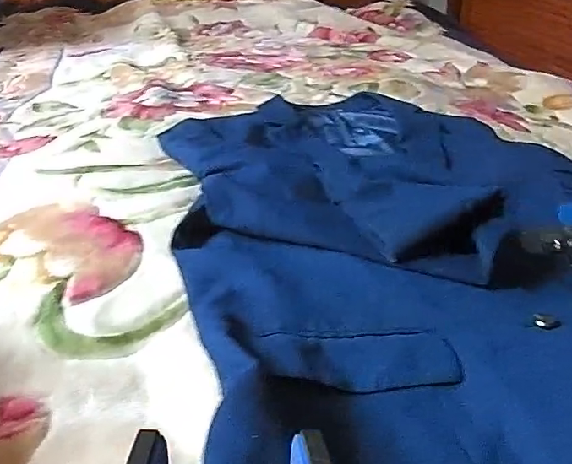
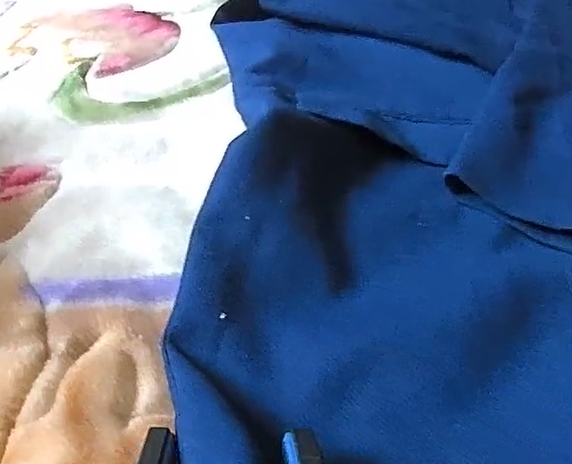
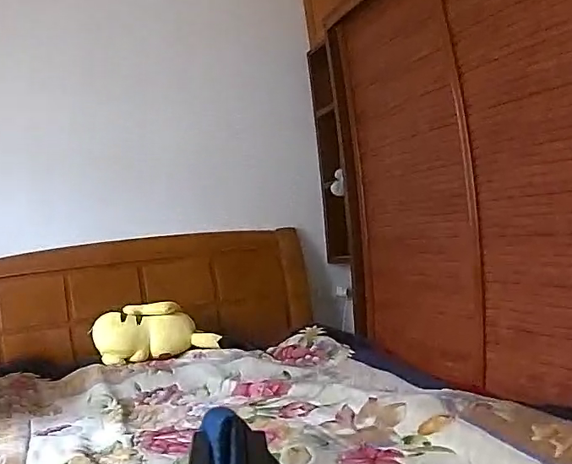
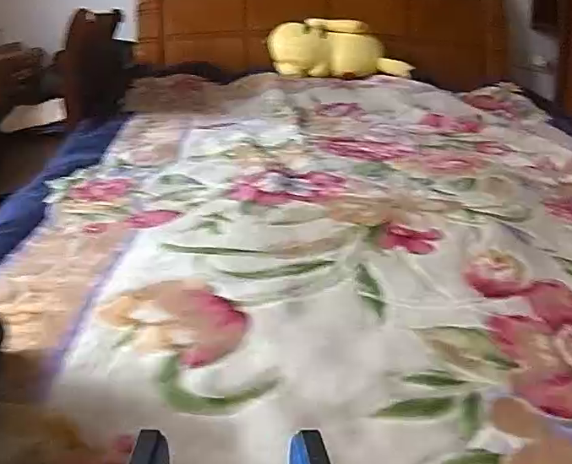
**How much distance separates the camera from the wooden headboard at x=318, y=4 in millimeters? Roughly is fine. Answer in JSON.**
{"estimate_mm": 1798}

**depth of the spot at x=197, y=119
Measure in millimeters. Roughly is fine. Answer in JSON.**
{"estimate_mm": 1162}

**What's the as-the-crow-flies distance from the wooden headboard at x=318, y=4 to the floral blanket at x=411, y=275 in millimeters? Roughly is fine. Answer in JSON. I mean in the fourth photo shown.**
{"estimate_mm": 1542}

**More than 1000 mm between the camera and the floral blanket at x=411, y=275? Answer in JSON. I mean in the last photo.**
{"estimate": false}

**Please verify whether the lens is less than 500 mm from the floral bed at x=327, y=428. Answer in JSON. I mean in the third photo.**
{"estimate": false}

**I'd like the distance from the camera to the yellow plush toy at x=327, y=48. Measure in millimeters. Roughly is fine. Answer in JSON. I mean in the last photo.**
{"estimate_mm": 1690}

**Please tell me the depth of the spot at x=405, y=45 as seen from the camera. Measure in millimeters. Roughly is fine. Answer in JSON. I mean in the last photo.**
{"estimate_mm": 1854}

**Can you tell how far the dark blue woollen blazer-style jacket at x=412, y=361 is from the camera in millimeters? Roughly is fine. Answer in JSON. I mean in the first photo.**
{"estimate_mm": 289}

